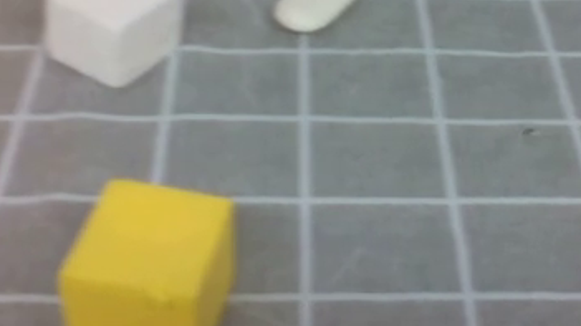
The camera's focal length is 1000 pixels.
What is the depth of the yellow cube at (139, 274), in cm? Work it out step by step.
Physical size: about 4.4 cm
Opposite edges: (65, 260), (227, 291)
Size in pixels = sqrt((227 - 65)^2 + (291 - 260)^2) = 165 px
Distance from the camera = focal length * physical size / size in pixels = 1000 * 4.4 / 165 = 26.7 cm
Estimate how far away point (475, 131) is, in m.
0.345
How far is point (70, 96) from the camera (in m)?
0.344
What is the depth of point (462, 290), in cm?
29.3
